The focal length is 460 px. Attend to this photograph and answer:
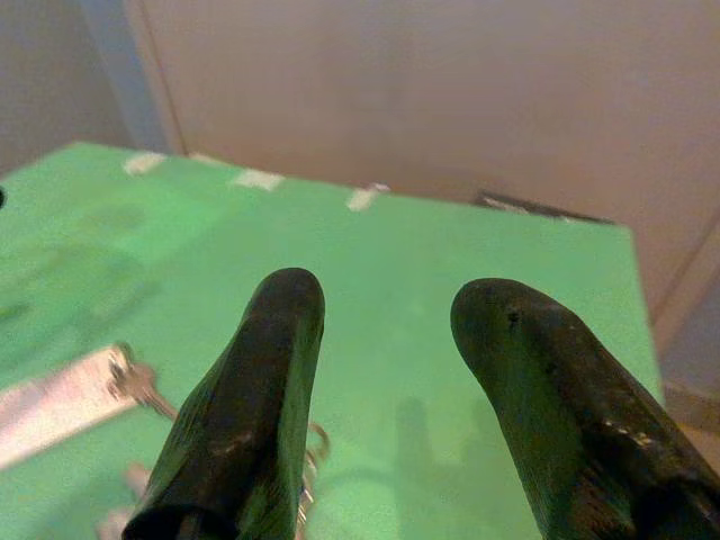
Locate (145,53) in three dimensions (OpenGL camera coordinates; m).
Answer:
(-0.359, 0.362, -0.762)

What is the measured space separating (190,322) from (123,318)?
46mm

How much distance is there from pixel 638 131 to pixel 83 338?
24.11 inches

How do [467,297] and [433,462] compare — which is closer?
[467,297]

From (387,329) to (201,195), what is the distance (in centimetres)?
24.3

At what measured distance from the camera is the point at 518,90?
0.573 metres

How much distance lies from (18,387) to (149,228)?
16.2cm

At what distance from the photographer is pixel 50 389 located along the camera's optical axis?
0.252 meters

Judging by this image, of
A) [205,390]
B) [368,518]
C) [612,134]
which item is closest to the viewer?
[205,390]

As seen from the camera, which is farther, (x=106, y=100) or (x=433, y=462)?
(x=106, y=100)

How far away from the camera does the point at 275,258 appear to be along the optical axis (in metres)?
0.343

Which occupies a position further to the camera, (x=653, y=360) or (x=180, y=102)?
(x=180, y=102)

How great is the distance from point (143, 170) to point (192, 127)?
396 mm

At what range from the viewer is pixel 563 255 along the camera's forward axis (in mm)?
333

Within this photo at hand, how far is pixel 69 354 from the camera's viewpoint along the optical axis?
27.2 centimetres

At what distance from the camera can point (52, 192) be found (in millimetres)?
440

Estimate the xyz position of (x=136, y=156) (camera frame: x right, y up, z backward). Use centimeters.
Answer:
(-24.5, 12.2, -49.9)

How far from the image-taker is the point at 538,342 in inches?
2.76

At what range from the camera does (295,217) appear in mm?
387

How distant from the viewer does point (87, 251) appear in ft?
1.175

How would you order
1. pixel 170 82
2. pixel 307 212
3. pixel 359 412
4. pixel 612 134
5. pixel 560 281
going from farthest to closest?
pixel 170 82
pixel 612 134
pixel 307 212
pixel 560 281
pixel 359 412

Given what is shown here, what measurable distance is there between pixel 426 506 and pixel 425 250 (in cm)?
19.0

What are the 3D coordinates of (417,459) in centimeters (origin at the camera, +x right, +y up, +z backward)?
(2.8, -9.0, -21.2)
